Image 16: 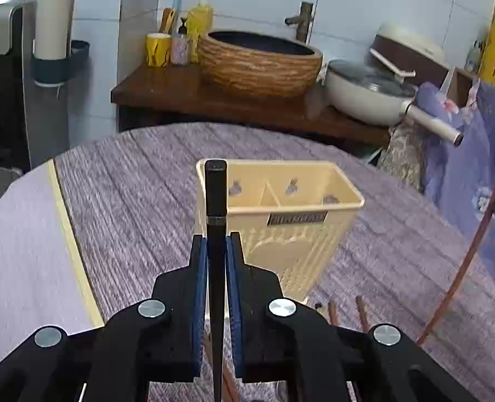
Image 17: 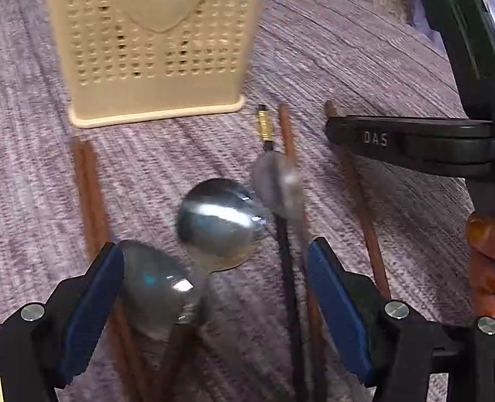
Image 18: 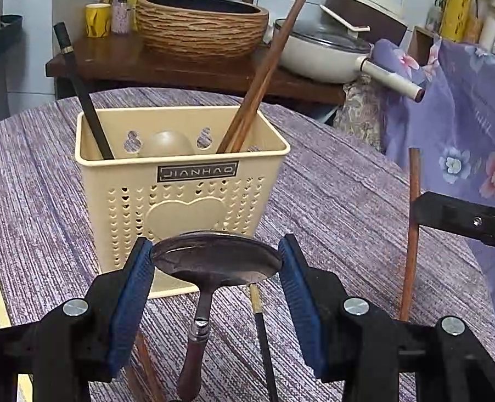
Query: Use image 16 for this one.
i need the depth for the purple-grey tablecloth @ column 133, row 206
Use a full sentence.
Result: From the lens, the purple-grey tablecloth @ column 133, row 206 is about 44.7 centimetres away.
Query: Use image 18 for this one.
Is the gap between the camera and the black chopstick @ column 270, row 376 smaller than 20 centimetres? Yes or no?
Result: no
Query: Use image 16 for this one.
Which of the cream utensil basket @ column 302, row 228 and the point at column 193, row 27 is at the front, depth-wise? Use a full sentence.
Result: Weighing the cream utensil basket @ column 302, row 228 against the point at column 193, row 27 for camera distance, the nearer is the cream utensil basket @ column 302, row 228.
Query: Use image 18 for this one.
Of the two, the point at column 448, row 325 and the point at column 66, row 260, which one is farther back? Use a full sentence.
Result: Ranking the point at column 448, row 325 and the point at column 66, row 260 by depth, the farther comes out as the point at column 66, row 260.
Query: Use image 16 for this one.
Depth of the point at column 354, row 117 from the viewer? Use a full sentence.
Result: In camera coordinates, the point at column 354, row 117 has a depth of 89.2 centimetres.
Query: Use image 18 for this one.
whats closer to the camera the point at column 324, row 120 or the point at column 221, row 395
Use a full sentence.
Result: Between the point at column 221, row 395 and the point at column 324, row 120, the nearer to the camera turns out to be the point at column 221, row 395.
